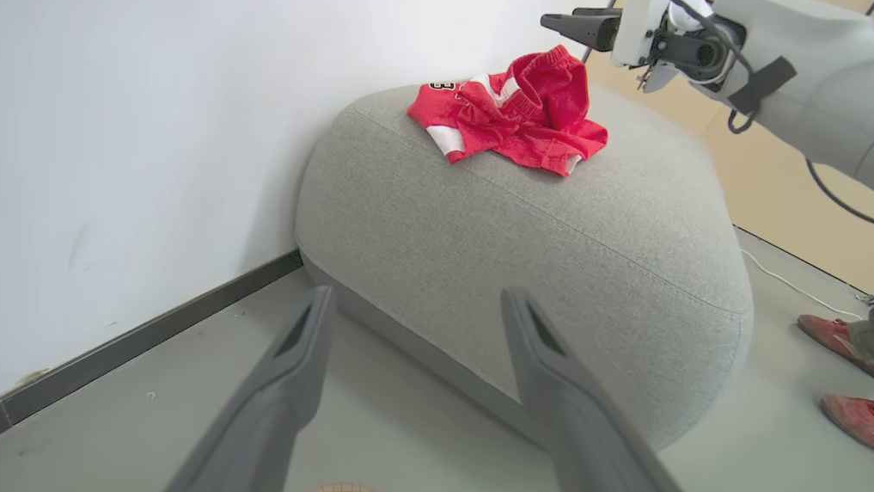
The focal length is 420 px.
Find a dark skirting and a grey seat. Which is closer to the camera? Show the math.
Dark skirting: at (135, 337), depth ≈ 51.7 cm
Grey seat: at (564, 227), depth ≈ 44.0 cm
Comparison: 44.0 < 51.7
Closer to the camera: grey seat
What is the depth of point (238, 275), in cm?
63.8
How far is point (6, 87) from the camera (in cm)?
28.5
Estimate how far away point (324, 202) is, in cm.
56.1
